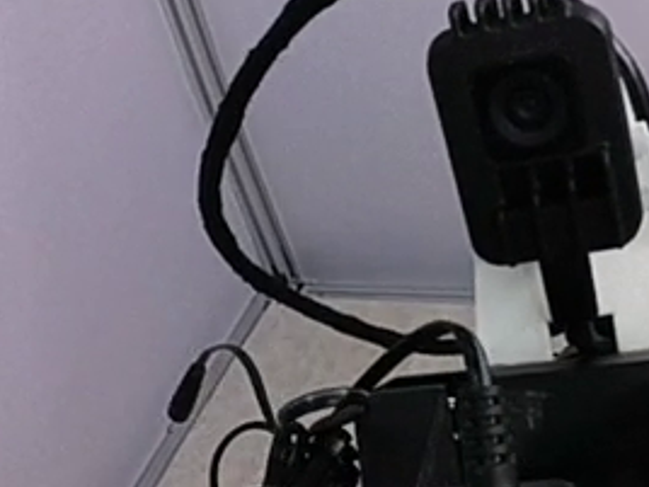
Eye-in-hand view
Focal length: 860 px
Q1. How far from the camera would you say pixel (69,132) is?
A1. 82.6 cm

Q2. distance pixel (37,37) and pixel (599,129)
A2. 73.4 cm

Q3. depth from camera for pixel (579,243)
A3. 16.3 cm

